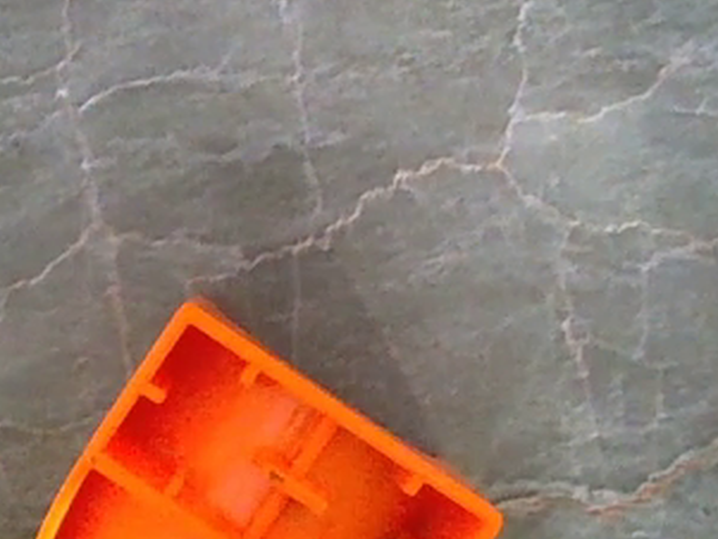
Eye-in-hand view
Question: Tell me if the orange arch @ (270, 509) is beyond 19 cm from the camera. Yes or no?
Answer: no

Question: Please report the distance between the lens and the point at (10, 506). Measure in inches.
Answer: I'd estimate 3.6 in.

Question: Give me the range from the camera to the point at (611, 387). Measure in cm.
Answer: The depth is 9.9 cm.

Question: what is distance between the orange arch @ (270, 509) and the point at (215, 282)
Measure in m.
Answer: Roughly 0.024 m.

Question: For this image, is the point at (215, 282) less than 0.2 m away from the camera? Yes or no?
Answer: yes

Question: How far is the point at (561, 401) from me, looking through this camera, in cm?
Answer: Maybe 9.8 cm.

